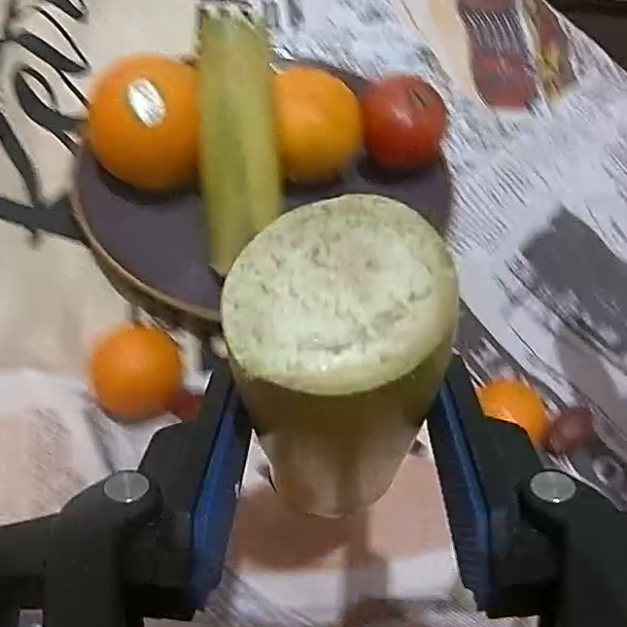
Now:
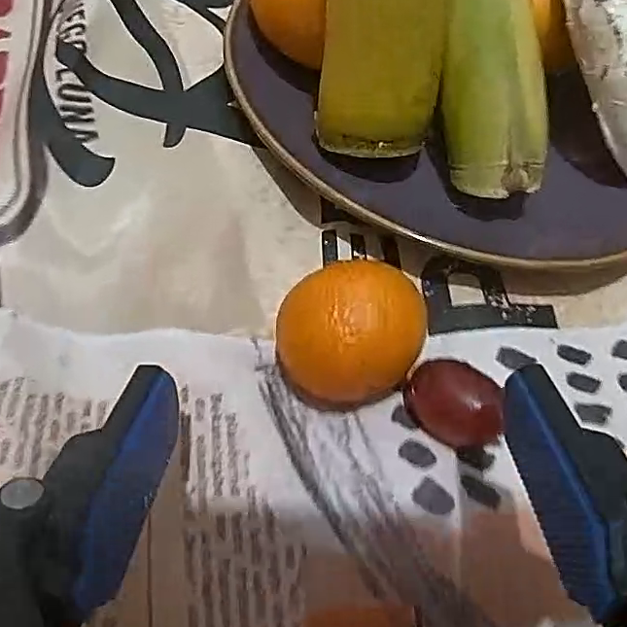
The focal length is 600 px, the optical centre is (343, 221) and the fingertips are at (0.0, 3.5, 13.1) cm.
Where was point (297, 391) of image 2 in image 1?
[106, 411]
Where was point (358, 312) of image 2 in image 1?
[134, 358]
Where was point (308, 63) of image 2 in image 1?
[128, 181]
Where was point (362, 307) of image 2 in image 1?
[136, 355]
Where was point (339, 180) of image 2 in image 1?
[142, 269]
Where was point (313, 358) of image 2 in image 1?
[109, 388]
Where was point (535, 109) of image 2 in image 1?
[263, 216]
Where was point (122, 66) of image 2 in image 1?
[2, 185]
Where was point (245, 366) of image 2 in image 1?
[75, 396]
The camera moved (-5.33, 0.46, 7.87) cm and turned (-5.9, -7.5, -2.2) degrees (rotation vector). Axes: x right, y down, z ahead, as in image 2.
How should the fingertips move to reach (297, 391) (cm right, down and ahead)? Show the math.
In image 1: (106, 411)
Lens distortion: too large to triangulate
Depth by eye ≈ 15.2 cm
Right of the camera = (x - centre x) × depth / focal length = (297 - 343) × 15.2 / 600 = -1.2 cm
Down from the camera = (y - centre y) × depth / focal length = (391 - 221) × 15.2 / 600 = 4.3 cm
From the fingertips = (right, down, depth) - fingertips = (-1.2, 4.3, 15.2) - (0.0, 3.5, 13.1) = (-1.2, 0.8, 2.1) cm
Between the fingers? no
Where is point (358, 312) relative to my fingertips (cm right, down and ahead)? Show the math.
In image 1: (134, 358)
Lens distortion: too large to triangulate
Depth by eye ≈ 13.4 cm
Right of the camera = (x - centre x) × depth / focal length = (358 - 343) × 13.4 / 600 = 0.3 cm
Down from the camera = (y - centre y) × depth / focal length = (312 - 221) × 13.4 / 600 = 2.0 cm
From the fingertips = (right, down, depth) - fingertips = (0.3, 2.0, 13.4) - (0.0, 3.5, 13.1) = (0.3, -1.5, 0.3) cm
Between the fingers? maybe
